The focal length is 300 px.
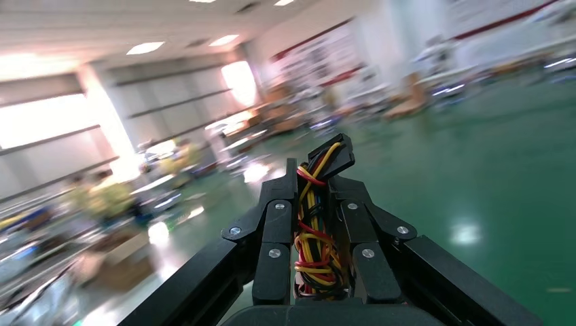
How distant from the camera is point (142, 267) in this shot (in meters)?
1.73

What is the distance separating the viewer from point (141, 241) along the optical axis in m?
1.72
